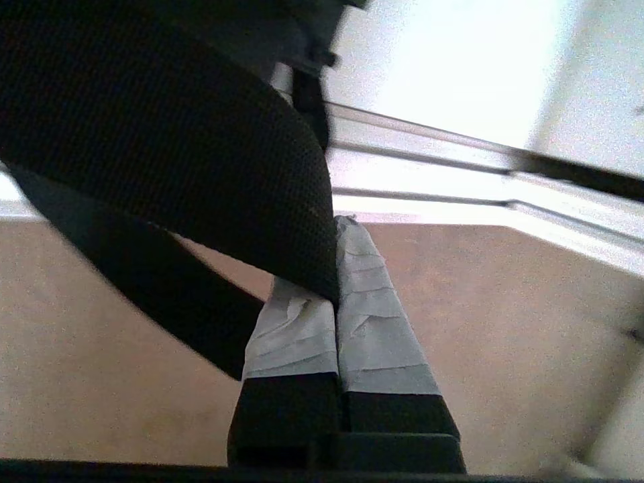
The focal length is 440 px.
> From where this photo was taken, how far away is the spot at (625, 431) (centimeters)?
About 181.2 cm
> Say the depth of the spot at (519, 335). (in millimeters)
About 1030 mm
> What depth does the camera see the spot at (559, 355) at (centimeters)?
About 123.3 cm
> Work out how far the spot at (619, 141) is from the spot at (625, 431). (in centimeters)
About 177.7 cm
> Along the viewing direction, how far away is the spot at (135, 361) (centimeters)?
About 36.7 cm
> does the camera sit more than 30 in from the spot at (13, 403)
No
